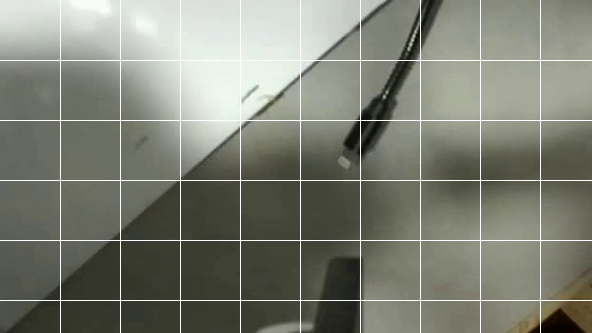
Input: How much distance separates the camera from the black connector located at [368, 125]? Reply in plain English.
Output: From where the picture was taken, the black connector located at [368, 125] is about 23.3cm away.
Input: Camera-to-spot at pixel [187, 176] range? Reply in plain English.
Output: From where the picture was taken, the spot at pixel [187, 176] is about 22.8cm away.
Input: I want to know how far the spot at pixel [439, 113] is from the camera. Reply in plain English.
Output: Measured from the camera, the spot at pixel [439, 113] is 23.8cm away.
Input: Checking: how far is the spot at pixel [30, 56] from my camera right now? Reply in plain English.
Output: Looking through the camera, the spot at pixel [30, 56] is about 20.7cm away.
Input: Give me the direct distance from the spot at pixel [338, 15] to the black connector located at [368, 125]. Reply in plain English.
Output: A straight line from the spot at pixel [338, 15] to the black connector located at [368, 125] would be 3.7cm long.
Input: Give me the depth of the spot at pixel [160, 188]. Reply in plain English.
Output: From the lens, the spot at pixel [160, 188] is about 22.7cm away.
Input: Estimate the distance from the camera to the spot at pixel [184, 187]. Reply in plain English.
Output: The z-distance from the camera to the spot at pixel [184, 187] is 22.9cm.
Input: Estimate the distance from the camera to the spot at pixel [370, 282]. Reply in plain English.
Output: The spot at pixel [370, 282] has a depth from the camera of 25.6cm.
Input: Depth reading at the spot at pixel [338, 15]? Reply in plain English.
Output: From the viewpoint of this photo, the spot at pixel [338, 15] is 21.8cm away.
